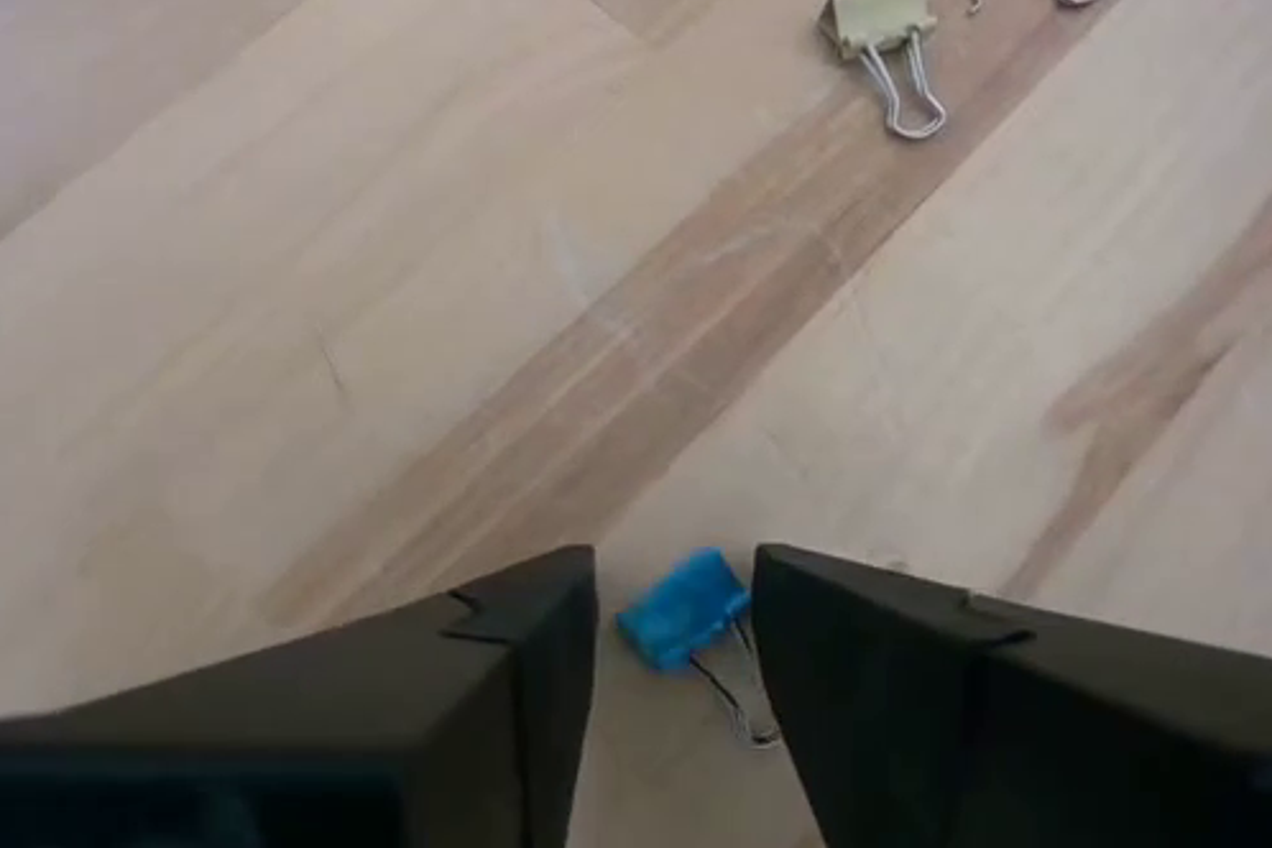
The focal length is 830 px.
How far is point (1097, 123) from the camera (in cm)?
11.8
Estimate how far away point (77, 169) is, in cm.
11.3
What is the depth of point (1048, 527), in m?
0.106
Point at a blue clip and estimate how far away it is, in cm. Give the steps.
Location: (685, 611)
Edges: (640, 651), (732, 574)
Apparent span = sqrt((732 - 640)^2 + (651 - 574)^2) = 120 px
Physical span ≈ 1.5 cm
Depth = focal length * physical span / apparent span = 830 * 1.5 / 120 = 10.4 cm
